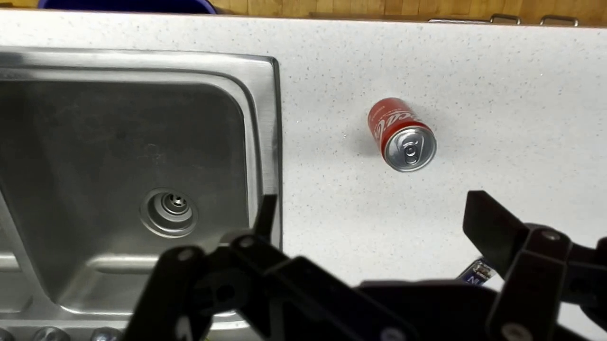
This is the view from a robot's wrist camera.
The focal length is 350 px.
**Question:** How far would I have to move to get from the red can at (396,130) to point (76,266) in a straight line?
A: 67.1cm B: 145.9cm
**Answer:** A

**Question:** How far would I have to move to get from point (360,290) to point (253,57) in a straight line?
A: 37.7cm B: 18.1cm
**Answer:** A

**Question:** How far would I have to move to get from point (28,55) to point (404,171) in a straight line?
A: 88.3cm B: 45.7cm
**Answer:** B

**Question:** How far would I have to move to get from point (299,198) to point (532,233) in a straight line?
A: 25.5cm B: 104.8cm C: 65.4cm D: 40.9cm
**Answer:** D

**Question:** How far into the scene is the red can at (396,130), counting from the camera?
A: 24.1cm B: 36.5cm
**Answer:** B

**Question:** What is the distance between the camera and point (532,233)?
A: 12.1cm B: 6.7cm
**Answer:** A

